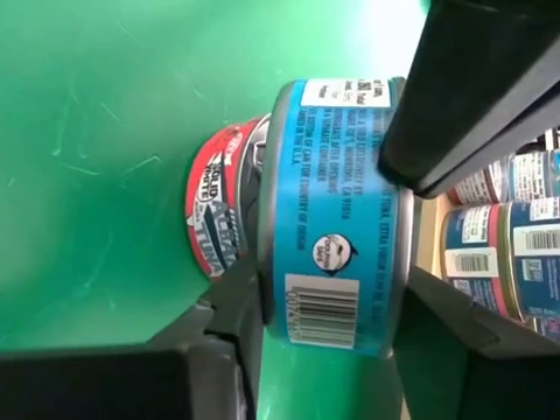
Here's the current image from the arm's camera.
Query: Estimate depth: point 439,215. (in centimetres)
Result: Approximately 27.6cm.
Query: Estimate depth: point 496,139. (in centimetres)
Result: Approximately 7.7cm.
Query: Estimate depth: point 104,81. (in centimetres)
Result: Approximately 13.3cm.
